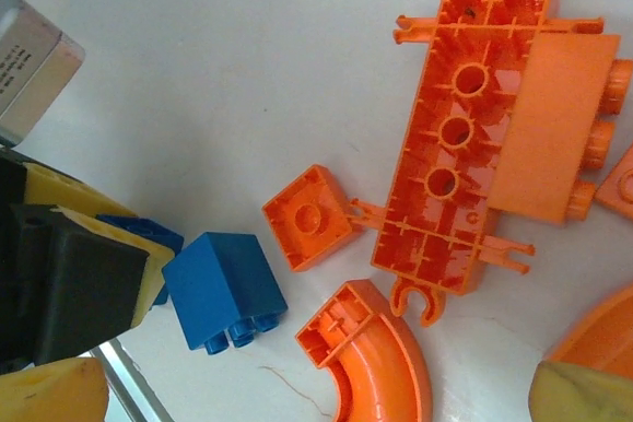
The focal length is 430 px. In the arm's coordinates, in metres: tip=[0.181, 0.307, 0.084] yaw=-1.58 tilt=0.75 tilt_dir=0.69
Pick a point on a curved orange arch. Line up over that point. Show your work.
Curved orange arch: pixel (375, 397)
Spot straight below the gripper: (412, 338)
Error right in the picture ~ -0.013 m
Error up in the picture ~ -0.021 m
Picture right, in the arm's axes = (cos(yaw), sin(yaw)) = (cos(-1.58), sin(-1.58)) = (-0.009, -1.000)
Picture up, in the arm's axes = (-sin(yaw), cos(yaw)) = (1.000, -0.009)
Move = error right * picture right + error up * picture up = -0.013 * (-0.009, -1.000) + (-0.021) * (1.000, -0.009) = (-0.021, 0.013) m
Goal = tip + move = (0.181, 0.307) + (-0.021, 0.013) = (0.160, 0.320) m
Distance to move = sqrt((-0.021)**2 + 0.013**2) = 0.025 m
Already lined up (within 0.02 m)? 0.025 >= 0.02, so no
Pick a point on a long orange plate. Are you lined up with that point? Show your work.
Long orange plate: pixel (468, 140)
Spot straight below the gripper: (412, 338)
Error right in the picture ~ 0.023 m
Error up in the picture ~ 0.062 m
Picture right, in the arm's axes = (cos(yaw), sin(yaw)) = (cos(-1.58), sin(-1.58)) = (-0.009, -1.000)
Picture up, in the arm's axes = (-sin(yaw), cos(yaw)) = (1.000, -0.009)
Move = error right * picture right + error up * picture up = 0.023 * (-0.009, -1.000) + 0.062 * (1.000, -0.009) = (0.062, -0.024) m
Goal = tip + move = (0.181, 0.307) + (0.062, -0.024) = (0.243, 0.283) m
Distance to move = sqrt(0.062**2 + (-0.024)**2) = 0.066 m
Lined up (within 0.02 m)? 0.066 >= 0.02, so no
